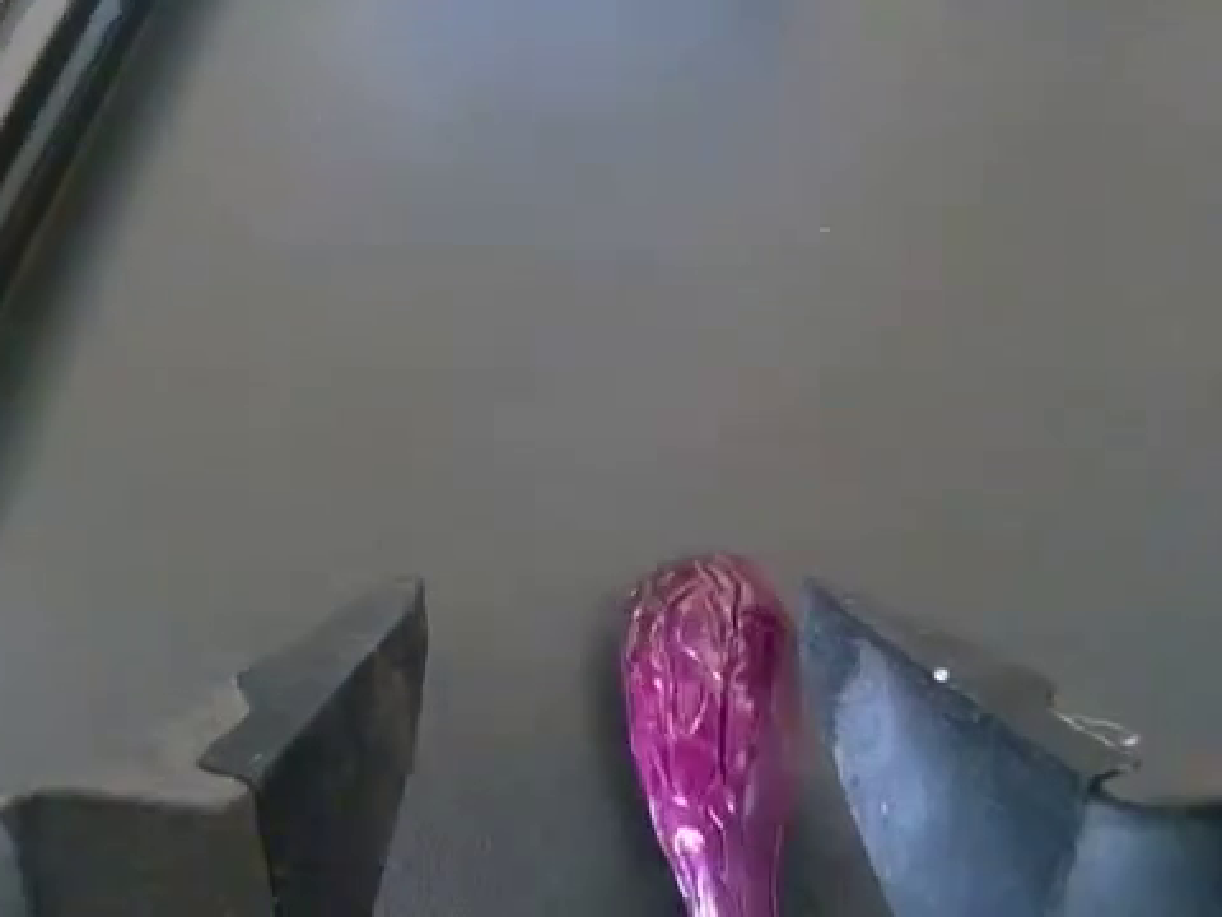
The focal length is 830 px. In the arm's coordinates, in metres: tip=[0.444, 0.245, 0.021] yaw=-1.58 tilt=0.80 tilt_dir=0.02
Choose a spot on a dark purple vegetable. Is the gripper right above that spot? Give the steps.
Dark purple vegetable: pixel (701, 727)
Where the gripper would land: (615, 631)
Offset right in the image ≈ 0.010 m
Offset up in the image ≈ -0.015 m
Image right, in the arm's axes = (cos(yaw), sin(yaw)) = (cos(-1.58), sin(-1.58)) = (-0.009, -1.000)
Image up, in the arm's axes = (-sin(yaw), cos(yaw)) = (1.000, -0.009)
Move = offset right × image right + offset up × image up = 0.010 × (-0.009, -1.000) + (-0.015) × (1.000, -0.009) = (-0.015, -0.010) m
Goal = tip + move = (0.444, 0.245) + (-0.015, -0.010) = (0.429, 0.235) m
Distance to move = √((-0.015)² + (-0.010)²) = 0.018 m
Lined up (within 0.02 m)? 0.018 < 0.02, so yes
